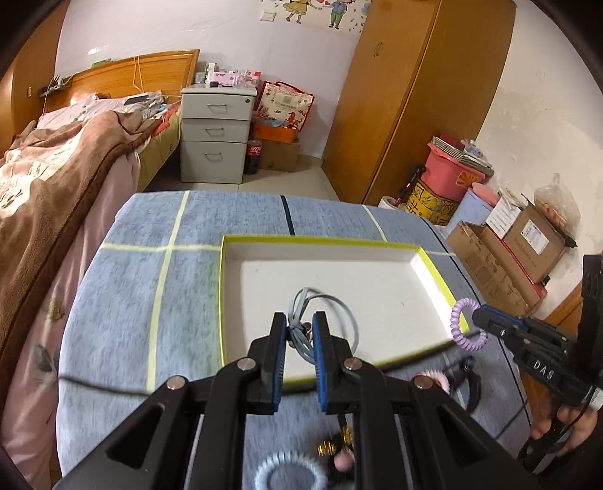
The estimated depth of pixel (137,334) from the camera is 16.3 centimetres.
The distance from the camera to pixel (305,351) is 12.0 centimetres.
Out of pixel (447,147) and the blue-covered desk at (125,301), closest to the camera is the blue-covered desk at (125,301).
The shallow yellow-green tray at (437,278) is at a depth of 27.9 centimetres.
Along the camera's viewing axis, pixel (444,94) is 70.6 centimetres out.
